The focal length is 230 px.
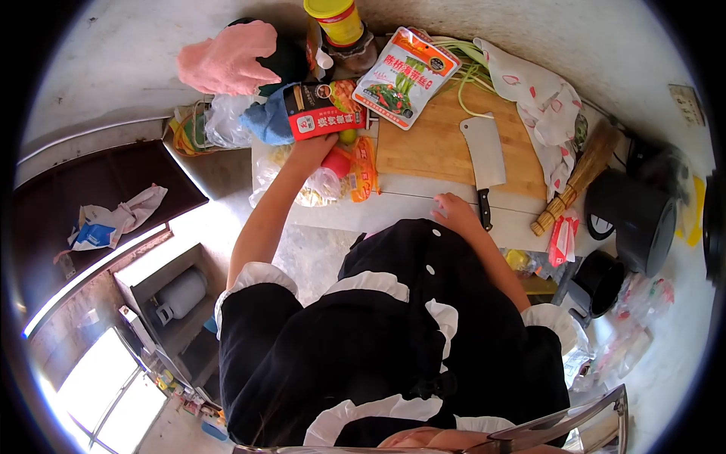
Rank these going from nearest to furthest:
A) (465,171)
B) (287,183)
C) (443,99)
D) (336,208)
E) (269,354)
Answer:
(269,354) → (287,183) → (443,99) → (465,171) → (336,208)

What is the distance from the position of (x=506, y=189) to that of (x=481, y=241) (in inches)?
8.83

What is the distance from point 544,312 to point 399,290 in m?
0.24

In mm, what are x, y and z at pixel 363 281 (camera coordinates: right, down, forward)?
(-7, 58, 253)

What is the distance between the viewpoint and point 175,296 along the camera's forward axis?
145.9 centimetres

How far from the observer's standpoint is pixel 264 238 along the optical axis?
0.36m

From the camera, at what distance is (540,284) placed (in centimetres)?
117.9

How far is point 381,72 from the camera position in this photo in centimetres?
41.3

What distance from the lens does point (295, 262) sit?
5.454ft

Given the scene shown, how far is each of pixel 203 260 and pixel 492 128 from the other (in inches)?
93.85

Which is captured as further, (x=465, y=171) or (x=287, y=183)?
(x=465, y=171)

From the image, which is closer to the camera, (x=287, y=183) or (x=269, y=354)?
(x=269, y=354)

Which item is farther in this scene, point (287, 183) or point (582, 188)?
point (582, 188)

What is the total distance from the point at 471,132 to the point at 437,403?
522mm

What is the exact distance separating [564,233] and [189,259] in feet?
8.30

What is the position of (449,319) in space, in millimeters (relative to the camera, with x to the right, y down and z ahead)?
(73, 82, 193)

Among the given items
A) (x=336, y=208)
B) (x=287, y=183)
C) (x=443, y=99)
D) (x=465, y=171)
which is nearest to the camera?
(x=287, y=183)

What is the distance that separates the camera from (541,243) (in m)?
0.58

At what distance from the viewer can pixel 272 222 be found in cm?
37.1

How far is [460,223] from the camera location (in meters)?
0.44

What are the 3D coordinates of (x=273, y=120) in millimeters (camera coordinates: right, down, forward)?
(-219, -249, 455)

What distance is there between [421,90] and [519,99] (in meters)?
0.24

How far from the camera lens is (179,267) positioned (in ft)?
4.99
